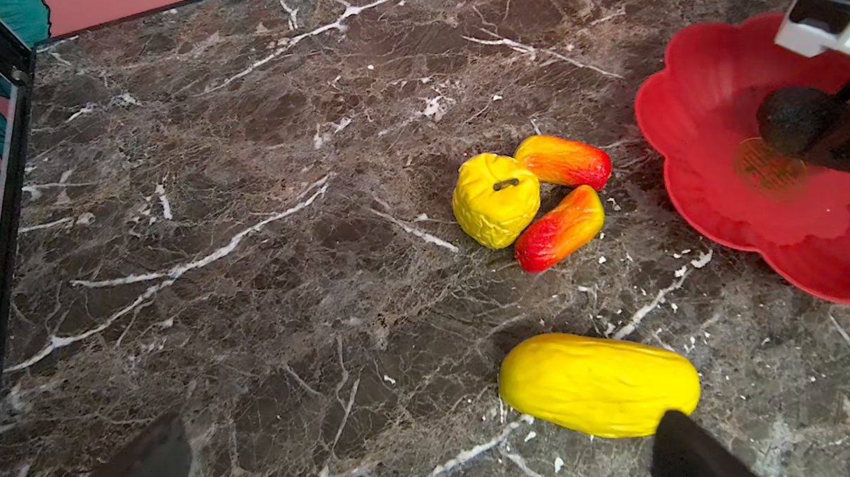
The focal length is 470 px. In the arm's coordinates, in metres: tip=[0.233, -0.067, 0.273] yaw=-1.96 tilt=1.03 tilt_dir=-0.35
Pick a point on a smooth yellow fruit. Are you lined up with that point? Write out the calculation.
Smooth yellow fruit: pixel (592, 384)
Where the gripper would land if lowered straight down: (442, 472)
Error right in the image ≈ 0.097 m
Error up in the image ≈ 0.042 m
Image right, in the arm's axes = (cos(yaw), sin(yaw)) = (cos(-1.96), sin(-1.96)) = (-0.379, -0.925)
Image up, in the arm's axes = (-sin(yaw), cos(yaw)) = (0.925, -0.379)
Move = error right × image right + error up × image up = 0.097 × (-0.379, -0.925) + 0.042 × (0.925, -0.379) = (0.002, -0.106) m
Target = tip + move = (0.233, -0.067) + (0.002, -0.106) = (0.235, -0.173) m
Distance to move = √(0.002² + (-0.106)²) = 0.106 m
Lined up (within 0.02 m)? 0.106 ≥ 0.02, so no
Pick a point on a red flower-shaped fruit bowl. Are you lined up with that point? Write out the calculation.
Red flower-shaped fruit bowl: pixel (848, 233)
Where the gripper would land if lowered straight down: (442, 472)
Error right in the image ≈ 0.320 m
Error up in the image ≈ 0.144 m
Image right, in the arm's axes = (cos(yaw), sin(yaw)) = (cos(-1.96), sin(-1.96)) = (-0.379, -0.925)
Image up, in the arm's axes = (-sin(yaw), cos(yaw)) = (0.925, -0.379)
Move = error right × image right + error up × image up = 0.320 × (-0.379, -0.925) + 0.144 × (0.925, -0.379) = (0.012, -0.351) m
Target = tip + move = (0.233, -0.067) + (0.012, -0.351) = (0.245, -0.418) m
Distance to move = √(0.012² + (-0.351)²) = 0.351 m
Lined up (within 0.02 m)? 0.351 ≥ 0.02, so no
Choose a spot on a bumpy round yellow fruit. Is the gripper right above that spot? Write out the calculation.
Bumpy round yellow fruit: pixel (499, 187)
Where the gripper would land if lowered straight down: (442, 472)
Error right in the image ≈ 0.048 m
Error up in the image ≈ 0.169 m
Image right, in the arm's axes = (cos(yaw), sin(yaw)) = (cos(-1.96), sin(-1.96)) = (-0.379, -0.925)
Image up, in the arm's axes = (-sin(yaw), cos(yaw)) = (0.925, -0.379)
Move = error right × image right + error up × image up = 0.048 × (-0.379, -0.925) + 0.169 × (0.925, -0.379) = (0.138, -0.108) m
Target = tip + move = (0.233, -0.067) + (0.138, -0.108) = (0.371, -0.175) m
Distance to move = √(0.138² + (-0.108)²) = 0.175 m
Lined up (within 0.02 m)? 0.175 ≥ 0.02, so no
